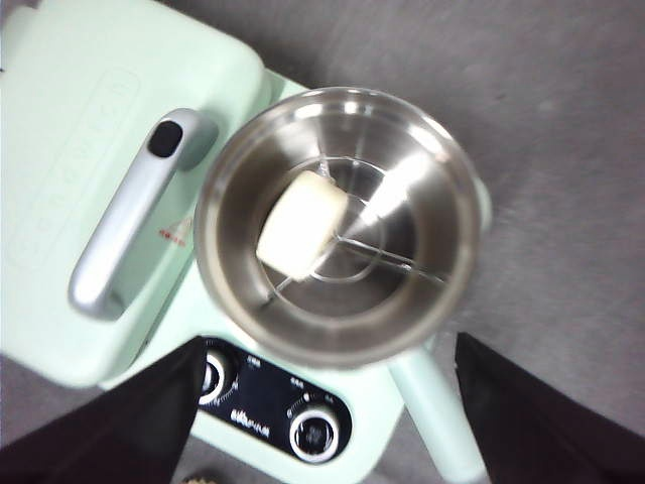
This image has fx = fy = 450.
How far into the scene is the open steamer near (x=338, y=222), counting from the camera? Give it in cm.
roughly 26.8 cm
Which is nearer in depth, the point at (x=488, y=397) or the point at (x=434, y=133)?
the point at (x=488, y=397)
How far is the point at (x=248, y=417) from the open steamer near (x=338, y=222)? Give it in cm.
roughly 15.5 cm
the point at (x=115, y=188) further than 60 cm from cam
no
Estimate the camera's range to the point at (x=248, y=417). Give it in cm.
roughly 31.6 cm
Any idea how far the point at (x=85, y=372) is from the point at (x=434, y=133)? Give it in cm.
roughly 25.9 cm
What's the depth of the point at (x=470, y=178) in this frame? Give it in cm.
roughly 23.7 cm
